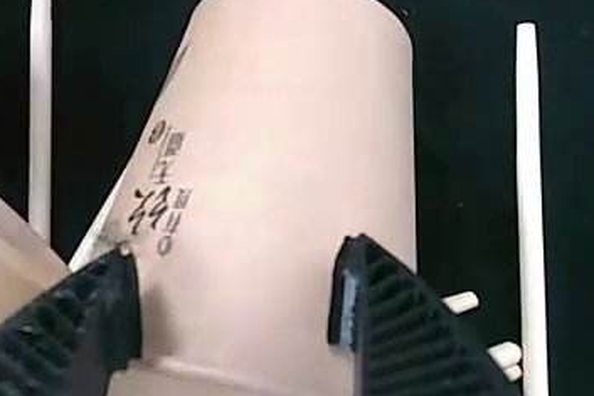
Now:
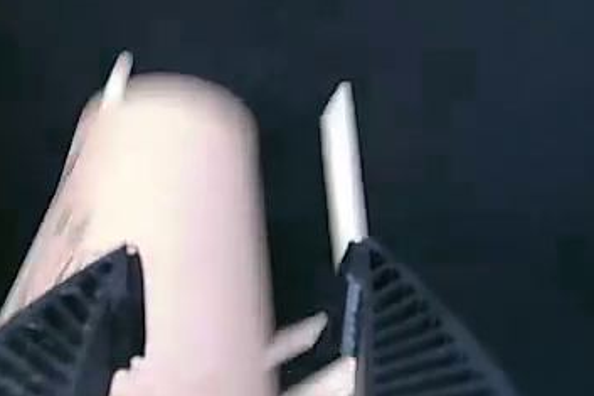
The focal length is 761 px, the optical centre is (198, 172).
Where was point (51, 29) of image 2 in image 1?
out of view
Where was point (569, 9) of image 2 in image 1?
out of view
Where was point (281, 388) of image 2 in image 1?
hidden
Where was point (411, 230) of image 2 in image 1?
[593, 207]
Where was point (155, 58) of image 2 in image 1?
out of view
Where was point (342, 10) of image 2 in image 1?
out of view
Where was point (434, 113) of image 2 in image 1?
out of view
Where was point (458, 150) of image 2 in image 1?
out of view
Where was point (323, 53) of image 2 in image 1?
out of view
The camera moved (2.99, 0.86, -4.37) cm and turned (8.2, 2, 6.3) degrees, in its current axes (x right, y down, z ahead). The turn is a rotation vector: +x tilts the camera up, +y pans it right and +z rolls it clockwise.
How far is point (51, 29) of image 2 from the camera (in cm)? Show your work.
In image 1: out of view, so can't triangulate
Depth by eye ~ 26.7 cm
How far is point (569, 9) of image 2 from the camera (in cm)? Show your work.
In image 1: out of view, so can't triangulate
Depth by eye ~ 26.7 cm
